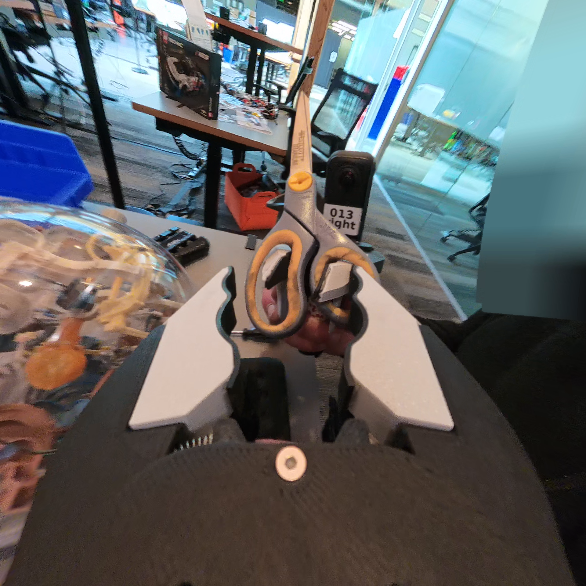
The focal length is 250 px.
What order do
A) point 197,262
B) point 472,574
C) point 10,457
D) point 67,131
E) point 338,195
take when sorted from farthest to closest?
1. point 67,131
2. point 197,262
3. point 338,195
4. point 10,457
5. point 472,574

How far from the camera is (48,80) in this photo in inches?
99.98

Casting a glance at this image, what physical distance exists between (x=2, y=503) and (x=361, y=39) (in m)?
7.253

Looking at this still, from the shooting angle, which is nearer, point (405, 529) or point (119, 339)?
point (405, 529)

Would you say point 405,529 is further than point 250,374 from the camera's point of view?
No

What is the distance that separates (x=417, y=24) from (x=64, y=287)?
5324 mm

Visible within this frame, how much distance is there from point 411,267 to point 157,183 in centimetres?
224.6

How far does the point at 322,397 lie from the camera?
1044 millimetres

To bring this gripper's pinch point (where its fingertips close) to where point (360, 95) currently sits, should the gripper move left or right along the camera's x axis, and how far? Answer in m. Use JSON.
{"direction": "right", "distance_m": 0.497}

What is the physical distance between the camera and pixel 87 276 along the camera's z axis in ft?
0.476

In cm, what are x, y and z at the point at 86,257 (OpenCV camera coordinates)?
(-12.3, -2.1, 14.6)

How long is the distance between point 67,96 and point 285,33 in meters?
4.315

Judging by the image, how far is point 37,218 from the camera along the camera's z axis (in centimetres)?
13.4

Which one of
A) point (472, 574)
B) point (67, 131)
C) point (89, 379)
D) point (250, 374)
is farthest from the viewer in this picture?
point (67, 131)

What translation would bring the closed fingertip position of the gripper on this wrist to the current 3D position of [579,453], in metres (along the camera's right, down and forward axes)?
(0.181, 0.117, 0.004)

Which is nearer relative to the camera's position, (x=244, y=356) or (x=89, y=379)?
(x=89, y=379)

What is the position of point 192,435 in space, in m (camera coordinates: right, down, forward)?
(-0.026, 0.037, 0.064)

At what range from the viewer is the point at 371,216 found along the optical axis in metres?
2.718

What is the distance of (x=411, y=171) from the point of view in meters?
3.436

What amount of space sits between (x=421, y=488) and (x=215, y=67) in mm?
1596

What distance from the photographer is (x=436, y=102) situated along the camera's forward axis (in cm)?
266.8

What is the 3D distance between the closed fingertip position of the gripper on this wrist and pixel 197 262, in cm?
29.6

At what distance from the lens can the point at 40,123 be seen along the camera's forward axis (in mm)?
2095

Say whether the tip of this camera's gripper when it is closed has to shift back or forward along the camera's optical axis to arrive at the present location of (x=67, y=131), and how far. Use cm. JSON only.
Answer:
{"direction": "forward", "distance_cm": 200.1}

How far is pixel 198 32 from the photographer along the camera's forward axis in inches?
55.74

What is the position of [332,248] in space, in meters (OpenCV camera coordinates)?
(0.025, -0.028, 0.154)

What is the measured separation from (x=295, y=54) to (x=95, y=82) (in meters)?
4.510
